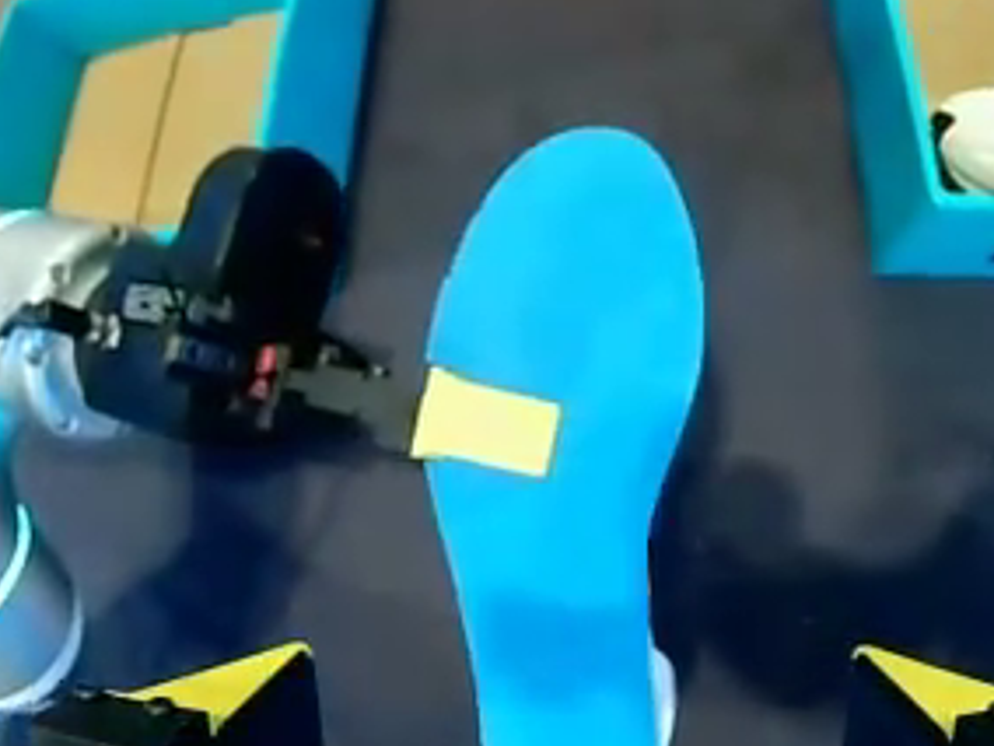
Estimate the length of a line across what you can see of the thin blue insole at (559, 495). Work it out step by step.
Real size ~ 6.8 cm
Edges: (435, 495), (656, 495)
Size in the image = 656 - 435 = 221 px
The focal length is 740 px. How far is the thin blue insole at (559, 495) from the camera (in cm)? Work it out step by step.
Depth = focal length * real size / size in the image = 740 * 6.8 / 221 = 22.8 cm
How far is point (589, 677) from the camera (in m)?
0.223
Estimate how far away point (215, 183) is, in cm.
22.9
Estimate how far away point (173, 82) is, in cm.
59.8
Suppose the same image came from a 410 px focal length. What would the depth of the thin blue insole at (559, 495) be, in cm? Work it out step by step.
Depth = focal length * real size / size in the image = 410 * 6.8 / 221 = 12.6 cm
